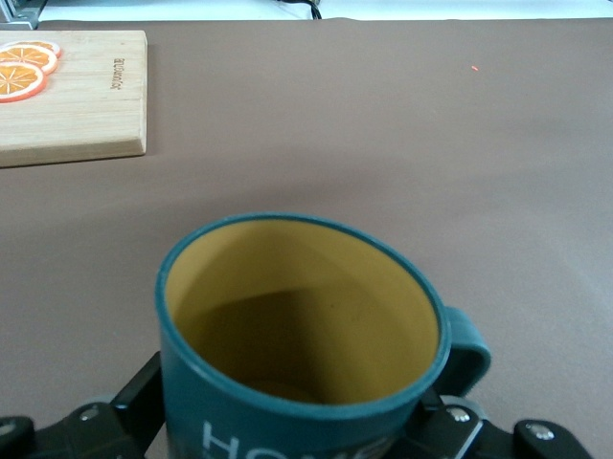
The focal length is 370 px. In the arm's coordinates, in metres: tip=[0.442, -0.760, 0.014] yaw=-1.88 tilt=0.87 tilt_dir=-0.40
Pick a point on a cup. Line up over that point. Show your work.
Cup: pixel (298, 316)
Spot straight below the gripper: (286, 373)
Offset right in the image ≈ 0.003 m
Offset up in the image ≈ 0.009 m
Image right, in the arm's axes = (cos(yaw), sin(yaw)) = (cos(-1.88), sin(-1.88)) = (-0.304, -0.953)
Image up, in the arm's axes = (-sin(yaw), cos(yaw)) = (0.953, -0.304)
Move = offset right × image right + offset up × image up = 0.003 × (-0.304, -0.953) + 0.009 × (0.953, -0.304) = (0.008, -0.006) m
Target = tip + move = (0.442, -0.760) + (0.008, -0.006) = (0.450, -0.766) m
Distance to move = √(0.008² + (-0.006)²) = 0.010 m
Lined up before moving (within 0.02 m)? 0.010 < 0.02, so yes
